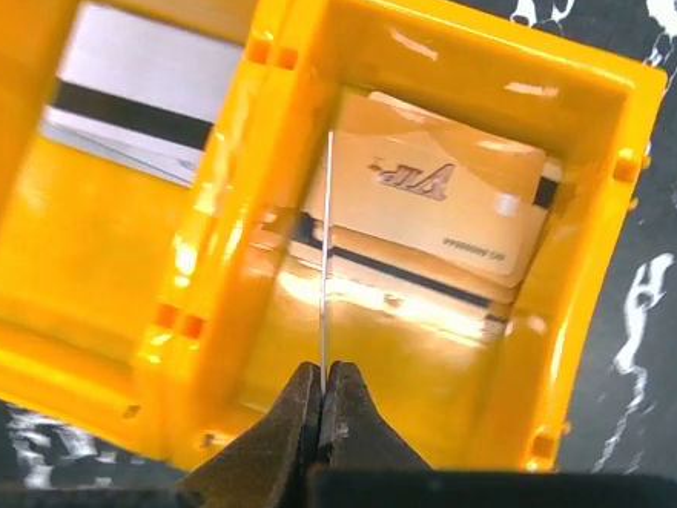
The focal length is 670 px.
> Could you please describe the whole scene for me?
Two yellow-orange bins sit side by side on a dark surface with white marbling. Both hold flat cards with dark stripes, and one card in the right-hand bin is marked VIP. A dark gripper reaches in from the bottom of the view, with a thin, pale, straight object between its jaws.
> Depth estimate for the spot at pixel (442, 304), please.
27.1 centimetres
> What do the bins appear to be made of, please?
Shiny plastic
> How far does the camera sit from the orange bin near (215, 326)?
21.1 centimetres
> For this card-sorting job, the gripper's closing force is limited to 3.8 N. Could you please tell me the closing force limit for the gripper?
The gripper's closing force limit is 3.8 N.
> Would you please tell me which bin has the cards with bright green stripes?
The stripes on the visible cards are black or dark, not bright green.
